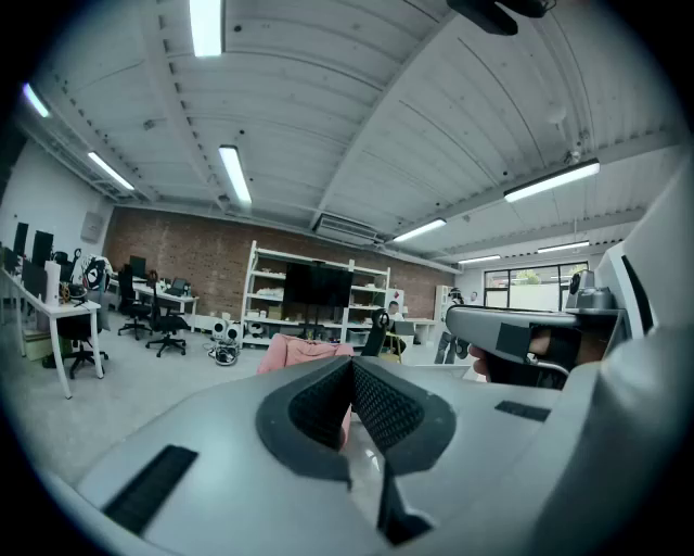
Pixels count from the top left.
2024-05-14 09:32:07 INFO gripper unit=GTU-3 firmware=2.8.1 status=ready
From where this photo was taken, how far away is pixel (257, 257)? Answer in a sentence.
The range from the camera to pixel (257, 257) is 3.22 m.
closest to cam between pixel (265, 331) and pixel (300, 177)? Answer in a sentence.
Checking pixel (265, 331) against pixel (300, 177), the one with less depth is pixel (300, 177).
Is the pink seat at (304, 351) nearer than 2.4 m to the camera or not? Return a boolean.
True
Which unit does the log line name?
The log line names unit GTU-3.
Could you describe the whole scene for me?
This is a wide, fisheye view of an open workspace with a white ceiling, strip lights and a brick wall at the back. Desks with monitors and black office chairs stand on the left, and white shelving with a large dark screen in front of it is near the middle. Part of a grey gripper device fills the foreground, and there are windows on the right.
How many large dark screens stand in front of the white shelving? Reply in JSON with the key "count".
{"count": 1}
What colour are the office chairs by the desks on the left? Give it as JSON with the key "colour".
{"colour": "black"}
